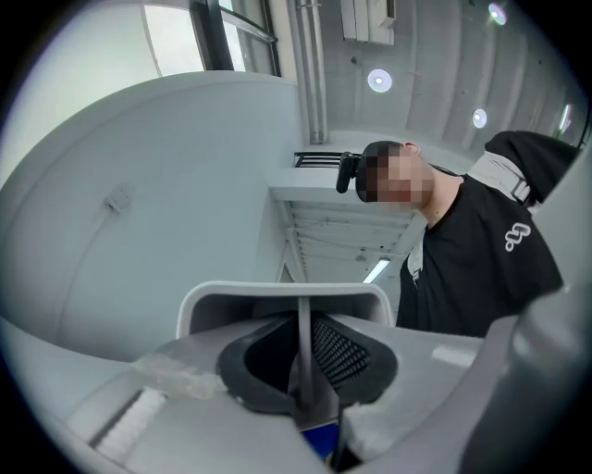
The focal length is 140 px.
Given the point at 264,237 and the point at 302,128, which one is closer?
the point at 264,237

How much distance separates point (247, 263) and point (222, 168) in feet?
2.636

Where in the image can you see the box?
(288, 295)

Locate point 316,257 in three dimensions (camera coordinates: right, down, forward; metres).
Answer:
(0.339, 0.356, 2.882)

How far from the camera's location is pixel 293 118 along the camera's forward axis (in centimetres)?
186.6

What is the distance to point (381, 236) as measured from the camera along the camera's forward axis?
6.722ft

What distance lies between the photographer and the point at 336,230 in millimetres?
2139

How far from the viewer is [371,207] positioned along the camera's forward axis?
170.4 cm

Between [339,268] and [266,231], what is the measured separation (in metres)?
2.066

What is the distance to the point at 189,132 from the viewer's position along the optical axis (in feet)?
1.634

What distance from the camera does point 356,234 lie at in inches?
83.62

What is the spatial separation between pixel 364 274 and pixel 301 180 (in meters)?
2.556

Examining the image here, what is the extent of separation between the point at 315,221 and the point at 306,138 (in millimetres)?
2012

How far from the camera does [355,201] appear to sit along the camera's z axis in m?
1.428

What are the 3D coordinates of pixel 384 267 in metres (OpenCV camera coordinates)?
(1.644, 0.517, 2.488)

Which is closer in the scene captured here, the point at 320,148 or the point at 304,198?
the point at 304,198

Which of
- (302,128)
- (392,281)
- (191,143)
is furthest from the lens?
(392,281)

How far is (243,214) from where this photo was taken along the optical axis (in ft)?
3.588
